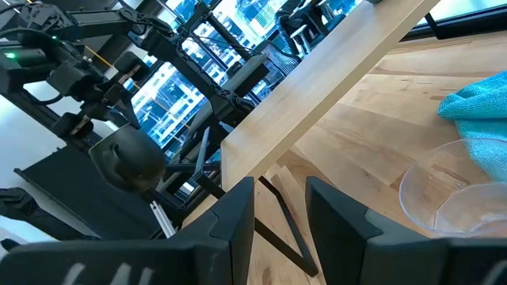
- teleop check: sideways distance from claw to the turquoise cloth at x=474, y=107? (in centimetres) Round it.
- Probably 21 centimetres right.
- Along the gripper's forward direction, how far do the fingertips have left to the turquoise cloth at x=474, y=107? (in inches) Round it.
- 6 inches forward.
